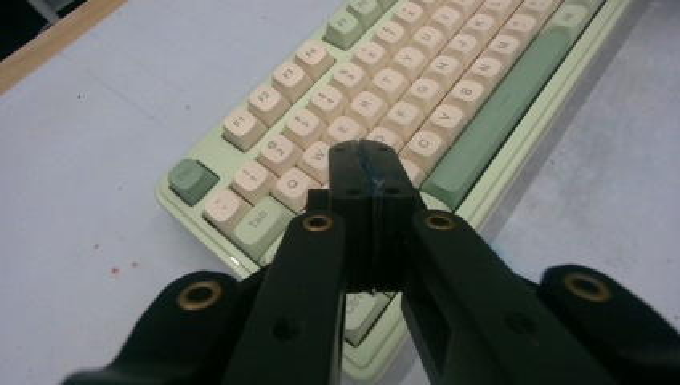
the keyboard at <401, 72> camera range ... 188 mm.
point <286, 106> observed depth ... 188 mm.
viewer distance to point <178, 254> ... 193 mm.
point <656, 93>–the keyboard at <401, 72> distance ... 138 mm.
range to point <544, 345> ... 49 mm.
